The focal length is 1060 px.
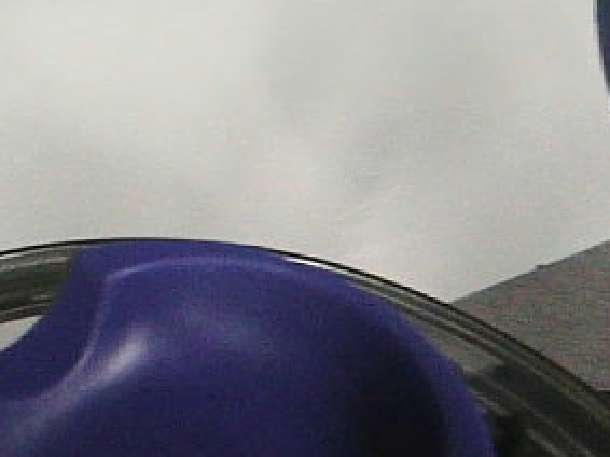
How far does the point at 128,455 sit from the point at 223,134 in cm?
35.4

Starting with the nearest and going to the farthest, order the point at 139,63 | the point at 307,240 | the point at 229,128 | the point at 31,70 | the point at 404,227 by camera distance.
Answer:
the point at 31,70
the point at 139,63
the point at 229,128
the point at 307,240
the point at 404,227

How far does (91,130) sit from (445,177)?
21.5cm

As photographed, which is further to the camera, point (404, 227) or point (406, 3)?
point (404, 227)

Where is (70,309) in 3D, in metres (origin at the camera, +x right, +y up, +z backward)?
(-0.027, -0.009, -0.119)

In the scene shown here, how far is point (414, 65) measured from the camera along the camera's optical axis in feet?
1.664

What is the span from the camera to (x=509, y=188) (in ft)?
1.969

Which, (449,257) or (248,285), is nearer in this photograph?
(248,285)

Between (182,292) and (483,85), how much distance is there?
0.441m

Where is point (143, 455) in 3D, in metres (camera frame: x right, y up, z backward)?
(-0.017, -0.024, -0.112)

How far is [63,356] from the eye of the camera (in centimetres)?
11.5

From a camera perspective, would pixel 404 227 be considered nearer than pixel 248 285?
No

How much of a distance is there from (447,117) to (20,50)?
0.776 ft

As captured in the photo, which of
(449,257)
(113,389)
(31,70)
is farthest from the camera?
(449,257)

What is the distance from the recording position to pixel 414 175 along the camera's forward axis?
21.55 inches

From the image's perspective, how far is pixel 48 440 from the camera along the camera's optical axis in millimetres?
109

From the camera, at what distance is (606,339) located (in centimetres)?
59.8

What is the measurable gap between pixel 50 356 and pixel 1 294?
7.3 cm

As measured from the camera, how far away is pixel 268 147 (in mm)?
478

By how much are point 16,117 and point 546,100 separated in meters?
0.301

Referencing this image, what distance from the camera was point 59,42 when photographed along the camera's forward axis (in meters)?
0.387

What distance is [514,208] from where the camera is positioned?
0.612 m

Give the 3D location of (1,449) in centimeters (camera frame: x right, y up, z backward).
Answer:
(-3.1, -2.2, -10.5)
